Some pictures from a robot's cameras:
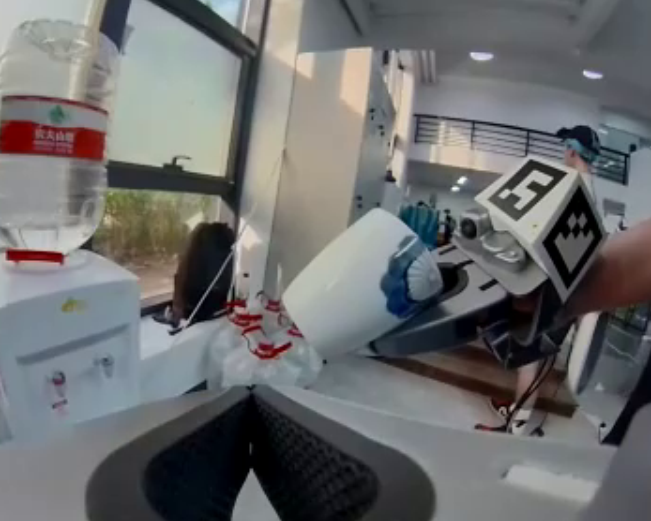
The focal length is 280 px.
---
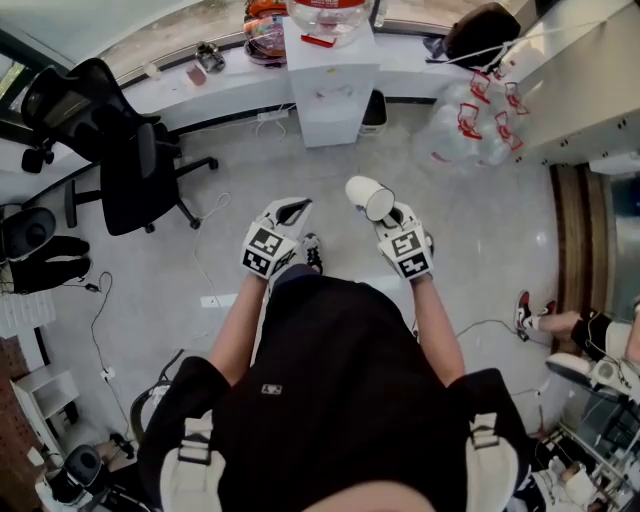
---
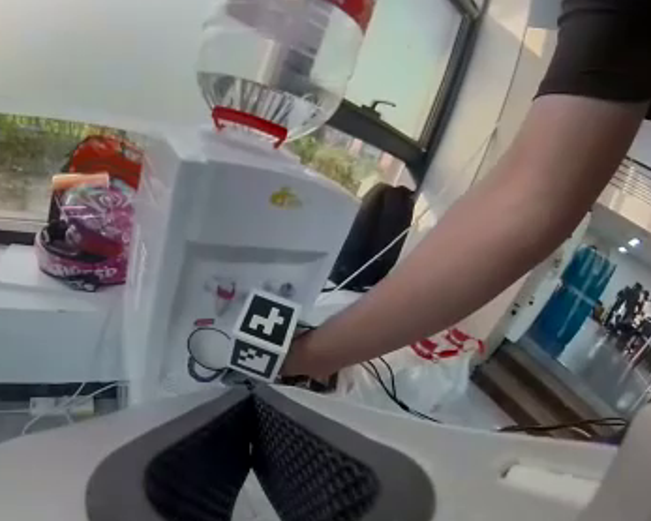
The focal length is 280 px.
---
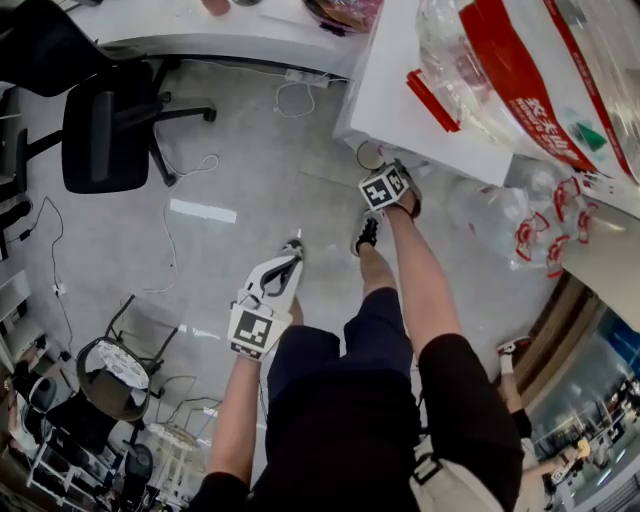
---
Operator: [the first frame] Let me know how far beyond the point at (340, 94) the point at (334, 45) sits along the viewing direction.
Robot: 1.6 feet
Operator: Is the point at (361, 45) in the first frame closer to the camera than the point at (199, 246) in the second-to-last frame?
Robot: no
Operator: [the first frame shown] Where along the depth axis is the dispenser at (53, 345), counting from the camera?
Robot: 1.2 feet
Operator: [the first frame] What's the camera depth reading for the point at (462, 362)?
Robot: 7.0 feet
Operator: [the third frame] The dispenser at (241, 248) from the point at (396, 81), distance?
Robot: 4.0 feet
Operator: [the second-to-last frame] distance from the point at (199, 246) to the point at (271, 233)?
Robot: 0.3 feet
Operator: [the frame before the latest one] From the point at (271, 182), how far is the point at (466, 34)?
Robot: 5.3 feet
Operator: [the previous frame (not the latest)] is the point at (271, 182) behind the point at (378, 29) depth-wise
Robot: no
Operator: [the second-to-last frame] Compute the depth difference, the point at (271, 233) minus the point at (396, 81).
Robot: -2.6 feet
